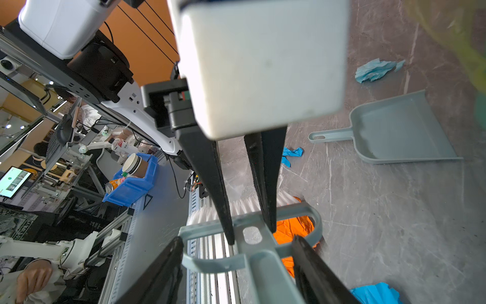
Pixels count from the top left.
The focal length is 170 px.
(1) For this image, determine the depth of the grey-green dustpan located at 394,132. (Unit: cm) Round it. Don't use digits.
Solution: Thirty centimetres
(2) Need the left-right offset of the grey-green dustpan located at 394,132 wrt the fingertips. (Unit: cm) Round it. Don't use digits.
Solution: Right: twenty-eight centimetres
